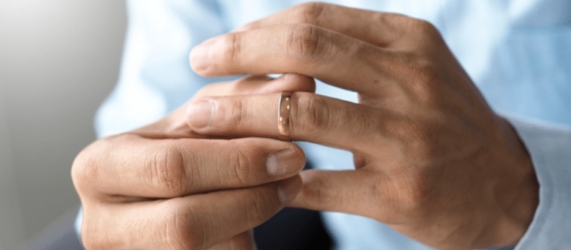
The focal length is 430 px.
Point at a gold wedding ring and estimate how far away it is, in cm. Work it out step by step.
Location: (284, 115)
Endpoints: (284, 140), (285, 91)
Span in the image = sqrt((285 - 284)^2 + (140 - 91)^2) = 49 px
True span: about 2.1 cm
Depth = focal length * true span / span in the image = 430 * 2.1 / 49 = 18.4 cm
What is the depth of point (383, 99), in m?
0.195
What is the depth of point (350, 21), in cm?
20.9
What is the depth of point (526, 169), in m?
0.227
